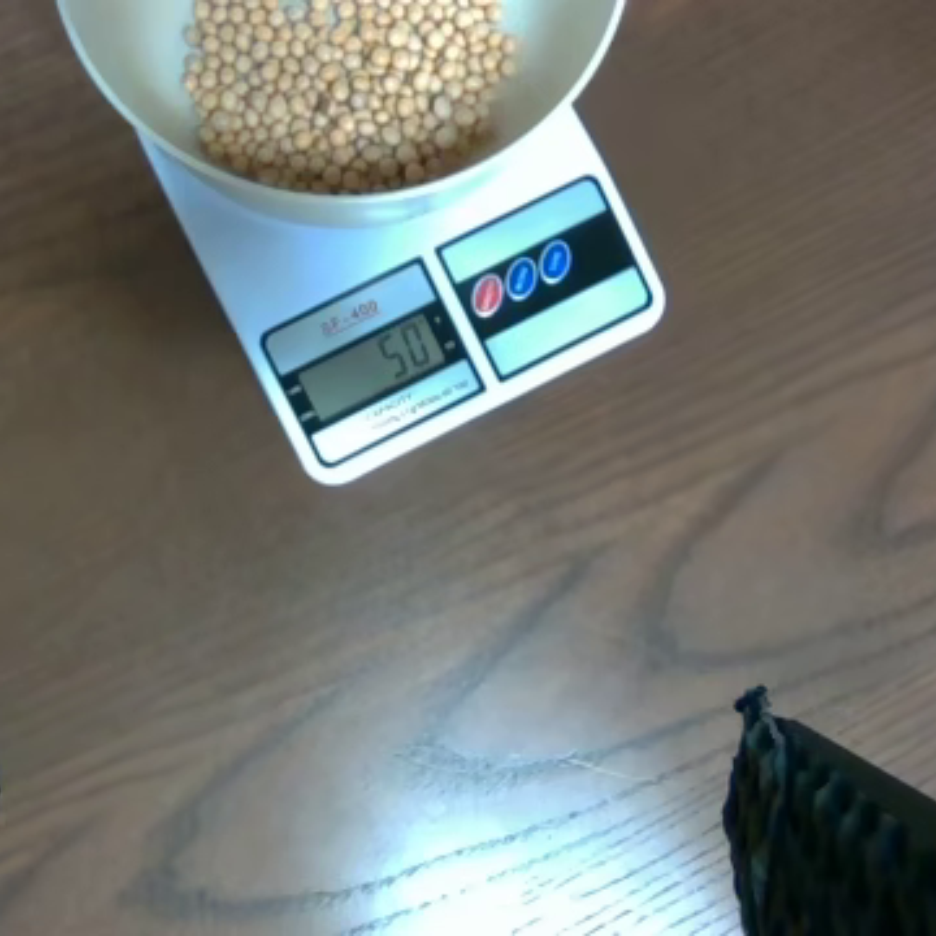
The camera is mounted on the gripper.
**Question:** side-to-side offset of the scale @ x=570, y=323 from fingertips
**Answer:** right by 3.0 inches

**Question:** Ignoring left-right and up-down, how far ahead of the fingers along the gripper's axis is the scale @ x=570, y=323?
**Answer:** 9.4 inches

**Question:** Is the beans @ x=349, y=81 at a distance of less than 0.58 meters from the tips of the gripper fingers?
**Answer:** yep

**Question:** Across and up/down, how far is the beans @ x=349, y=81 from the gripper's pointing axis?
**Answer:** left by 0.3 inches; up by 2.5 inches

